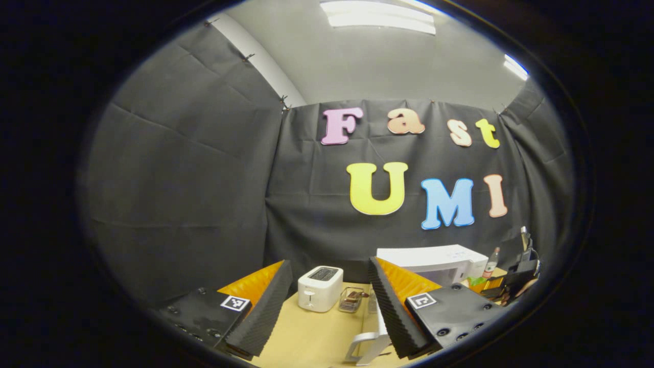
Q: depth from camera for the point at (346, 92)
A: 93.9 in.
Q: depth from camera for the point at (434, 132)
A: 35.2 in.
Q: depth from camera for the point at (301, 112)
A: 48.8 in.
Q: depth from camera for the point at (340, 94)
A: 96.6 in.
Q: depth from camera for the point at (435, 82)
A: 60.9 in.
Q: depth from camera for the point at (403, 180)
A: 33.8 in.
